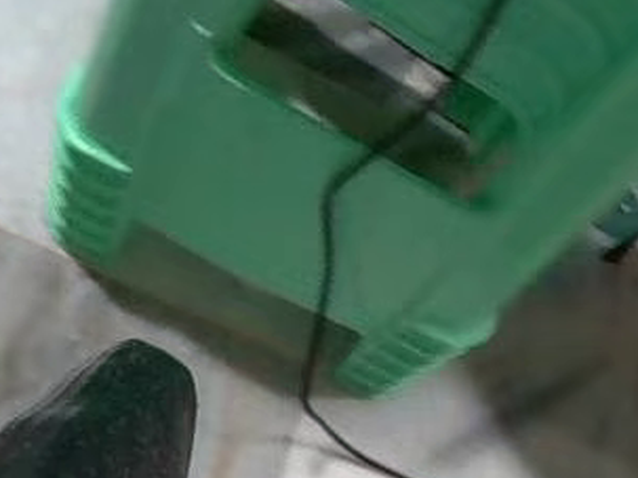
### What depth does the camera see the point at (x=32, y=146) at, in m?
Around 0.762 meters.

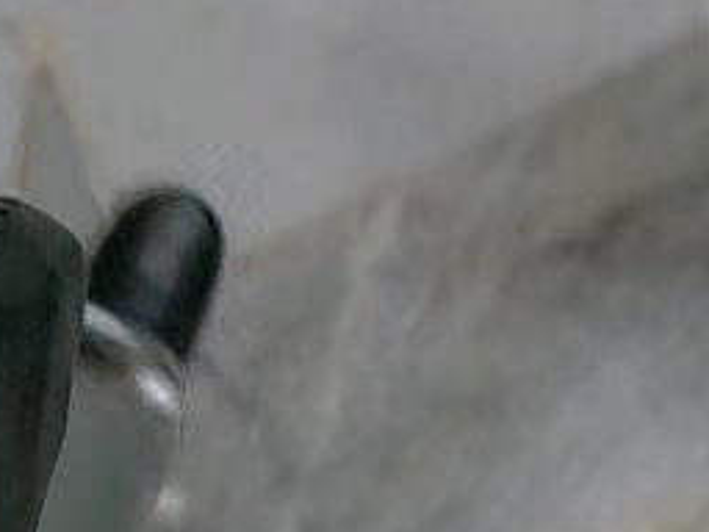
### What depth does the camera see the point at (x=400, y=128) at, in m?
Around 0.631 meters.

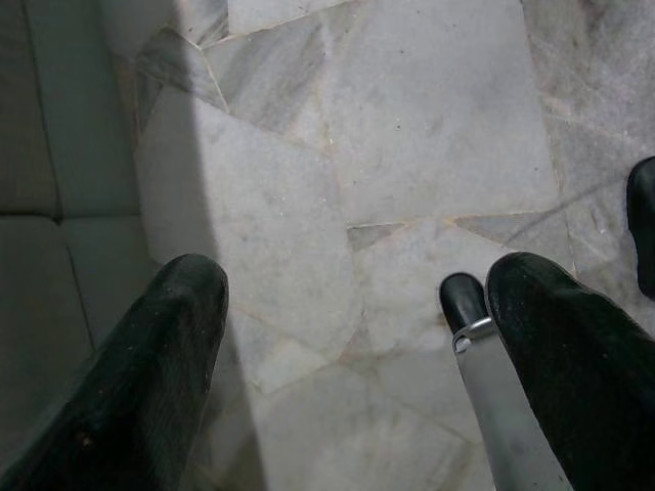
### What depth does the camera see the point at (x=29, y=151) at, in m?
Around 0.465 meters.

